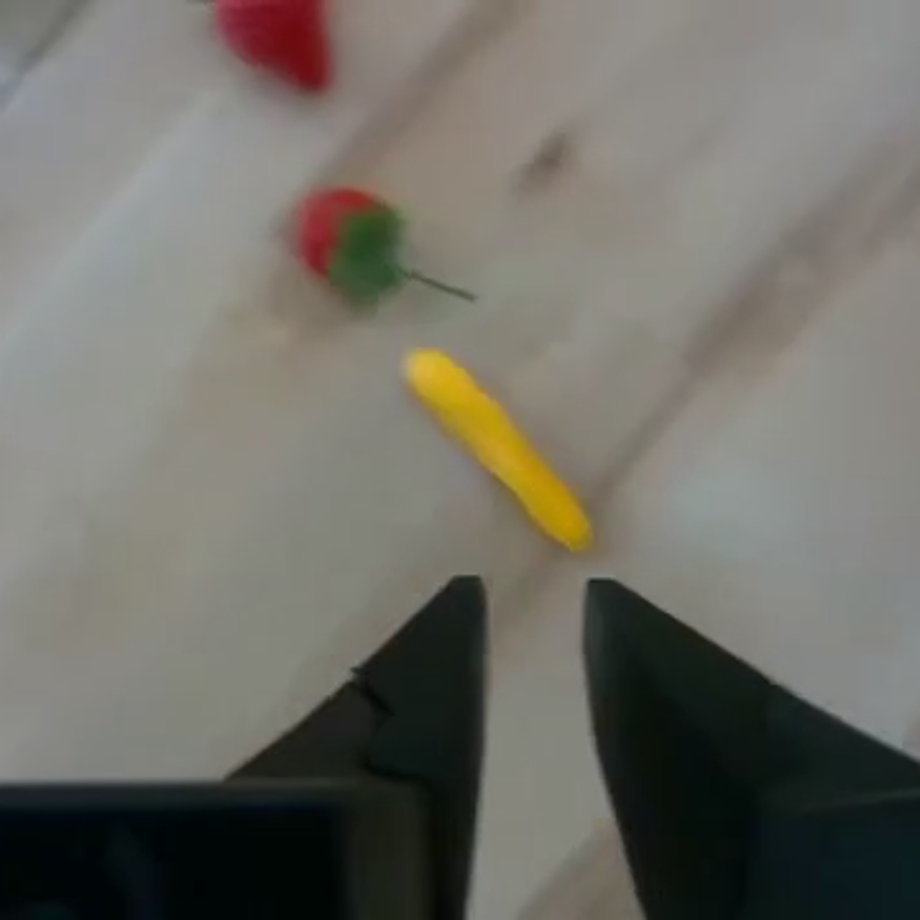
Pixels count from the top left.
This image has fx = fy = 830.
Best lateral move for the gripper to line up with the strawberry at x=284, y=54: left.
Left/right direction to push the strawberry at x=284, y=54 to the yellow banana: right.
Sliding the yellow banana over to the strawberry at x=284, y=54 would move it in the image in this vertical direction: up.
